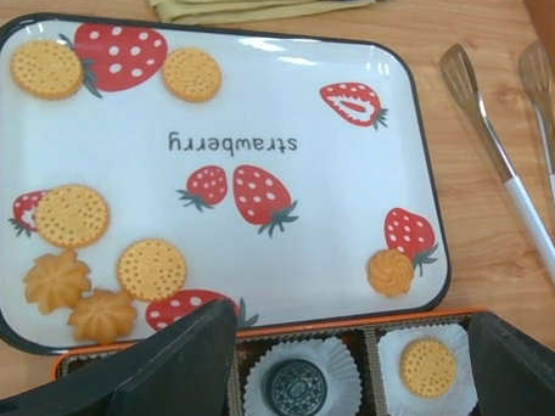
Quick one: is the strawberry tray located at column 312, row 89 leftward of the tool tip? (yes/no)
yes
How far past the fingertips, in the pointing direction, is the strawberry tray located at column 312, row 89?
343 mm
